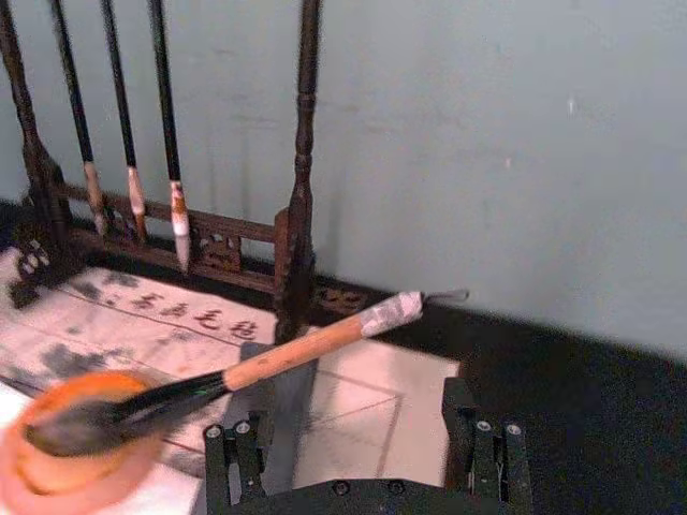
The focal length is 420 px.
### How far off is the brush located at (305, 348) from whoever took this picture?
22.1 cm

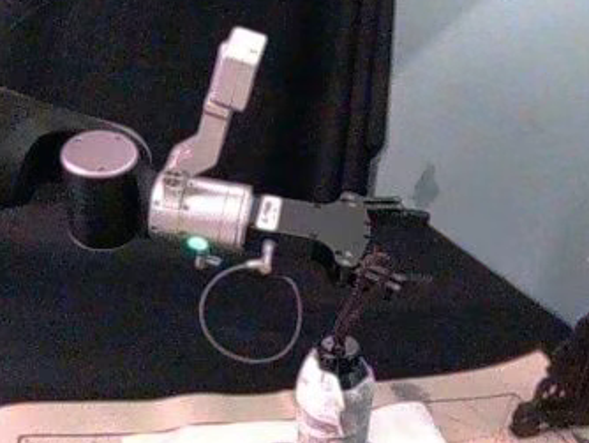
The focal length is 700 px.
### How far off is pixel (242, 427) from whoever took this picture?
51.6 cm

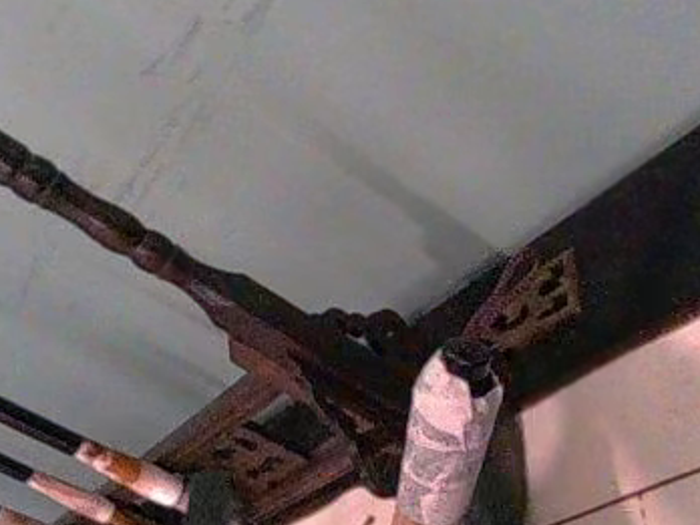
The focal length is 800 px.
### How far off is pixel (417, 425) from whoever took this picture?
13.9 cm

